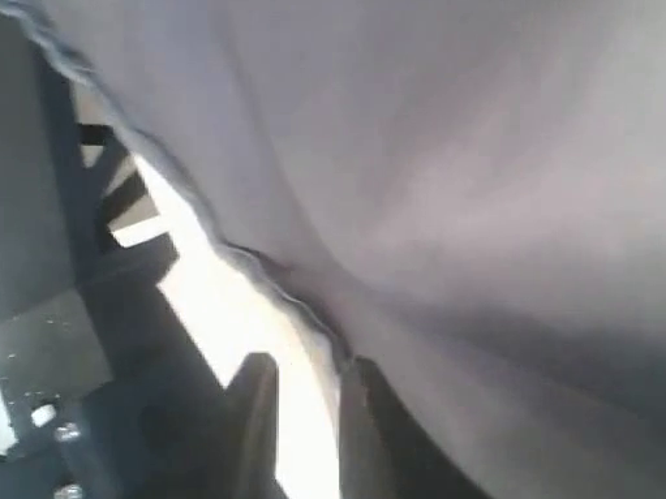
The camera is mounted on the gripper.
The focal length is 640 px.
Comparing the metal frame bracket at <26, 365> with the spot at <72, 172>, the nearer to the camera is the spot at <72, 172>.
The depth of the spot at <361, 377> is 4.2 inches.
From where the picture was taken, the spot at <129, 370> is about 16.3 inches away.
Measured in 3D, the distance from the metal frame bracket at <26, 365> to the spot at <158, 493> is 16.9 inches.
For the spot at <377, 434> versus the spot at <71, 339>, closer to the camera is the spot at <377, 434>.
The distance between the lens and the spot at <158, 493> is 2.8 inches.
